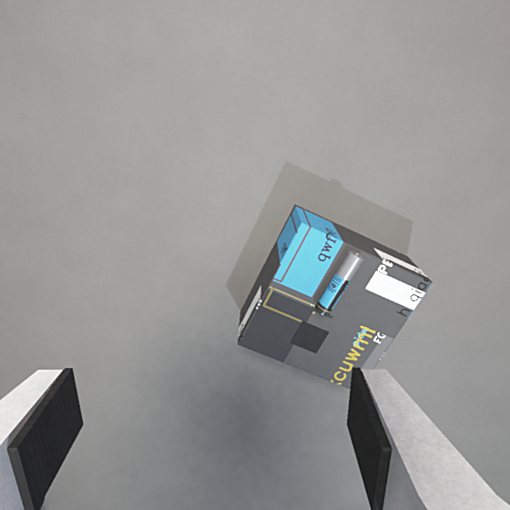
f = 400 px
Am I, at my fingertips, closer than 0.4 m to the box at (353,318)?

Yes.

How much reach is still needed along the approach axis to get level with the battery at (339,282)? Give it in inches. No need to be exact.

6 in.

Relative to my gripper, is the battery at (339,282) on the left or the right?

Right.

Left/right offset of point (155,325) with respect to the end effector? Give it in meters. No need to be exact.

0.07 m to the left.

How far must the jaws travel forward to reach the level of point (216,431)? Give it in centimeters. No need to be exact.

22 cm.

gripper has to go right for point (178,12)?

No.

